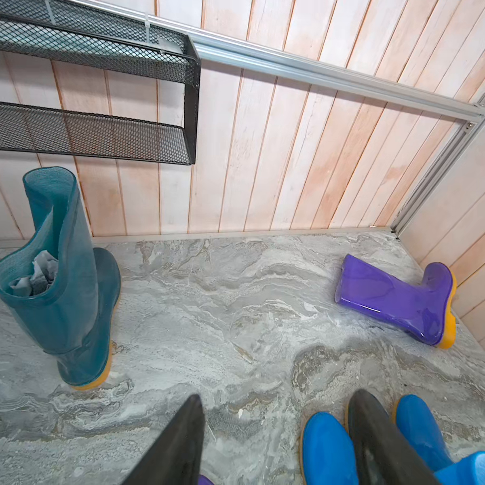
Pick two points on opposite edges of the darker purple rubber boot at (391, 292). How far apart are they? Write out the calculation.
Actual size ≈ 26.3 cm
Edge pixels: (340, 280), (450, 307)
Size in the image = √((450 − 340)² + (307 − 280)²) = 113 px
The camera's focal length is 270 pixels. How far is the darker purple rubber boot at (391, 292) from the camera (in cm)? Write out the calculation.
Depth = focal length × actual size / size in the image = 270 × 26.3 / 113 = 62.8 cm
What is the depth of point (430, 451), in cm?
43.0
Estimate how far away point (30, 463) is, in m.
0.331
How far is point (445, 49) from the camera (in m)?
0.567
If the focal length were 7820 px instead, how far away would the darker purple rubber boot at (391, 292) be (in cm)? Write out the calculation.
Depth = focal length × actual size / size in the image = 7820 × 26.3 / 113 = 1820.1 cm
